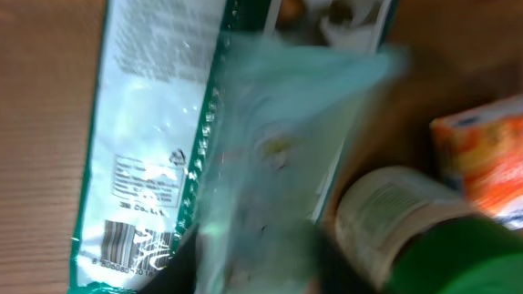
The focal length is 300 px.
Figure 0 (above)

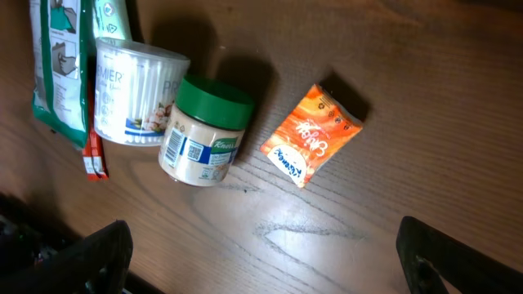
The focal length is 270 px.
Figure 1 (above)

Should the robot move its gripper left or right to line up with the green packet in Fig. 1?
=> left
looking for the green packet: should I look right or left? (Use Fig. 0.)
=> left
